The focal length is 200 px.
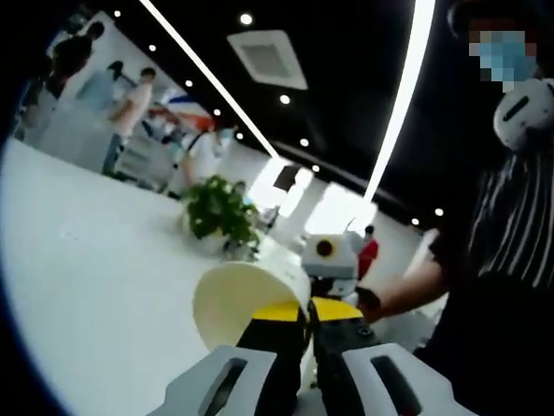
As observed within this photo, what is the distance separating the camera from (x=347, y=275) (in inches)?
9.87

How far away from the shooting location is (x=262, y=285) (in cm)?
11.0

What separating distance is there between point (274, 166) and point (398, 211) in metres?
4.012

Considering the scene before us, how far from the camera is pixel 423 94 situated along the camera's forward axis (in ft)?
5.194

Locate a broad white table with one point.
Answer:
[87,294]

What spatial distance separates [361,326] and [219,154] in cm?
179.9

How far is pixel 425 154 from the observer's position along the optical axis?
98.52 inches

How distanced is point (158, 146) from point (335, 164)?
4.158m

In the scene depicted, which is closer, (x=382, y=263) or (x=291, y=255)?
(x=291, y=255)

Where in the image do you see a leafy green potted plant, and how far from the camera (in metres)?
(213, 212), 0.721 metres

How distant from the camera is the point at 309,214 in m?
5.637

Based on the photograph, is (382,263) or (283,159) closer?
(382,263)

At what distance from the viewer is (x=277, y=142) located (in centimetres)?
550.0

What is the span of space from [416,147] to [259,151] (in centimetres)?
480.9

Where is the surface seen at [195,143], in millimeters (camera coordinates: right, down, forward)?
(-695, -538, 1515)

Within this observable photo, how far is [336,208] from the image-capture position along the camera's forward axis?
17.985ft

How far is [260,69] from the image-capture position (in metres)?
2.151

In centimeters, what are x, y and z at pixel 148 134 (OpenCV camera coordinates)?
(-325.7, -181.8, 392.8)

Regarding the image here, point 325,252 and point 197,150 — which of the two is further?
point 197,150

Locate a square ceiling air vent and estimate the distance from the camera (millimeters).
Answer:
(267, 58), 1853 millimeters
